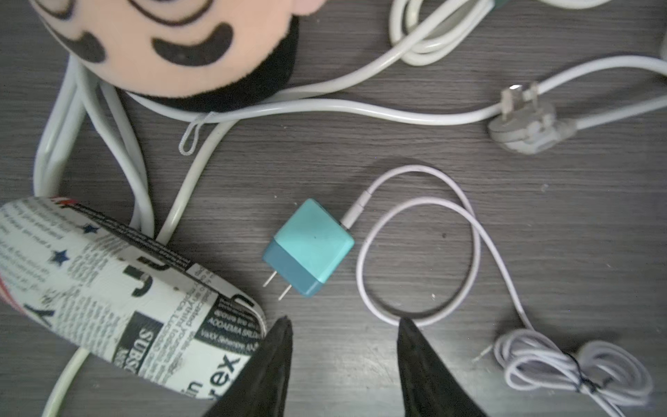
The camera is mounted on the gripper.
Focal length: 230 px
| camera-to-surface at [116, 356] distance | 0.12 metres |
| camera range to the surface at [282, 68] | 0.15 metres |
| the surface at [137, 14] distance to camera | 0.08 metres |
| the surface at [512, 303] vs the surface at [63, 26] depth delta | 0.09 metres |
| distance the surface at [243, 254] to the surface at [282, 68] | 0.12 metres |
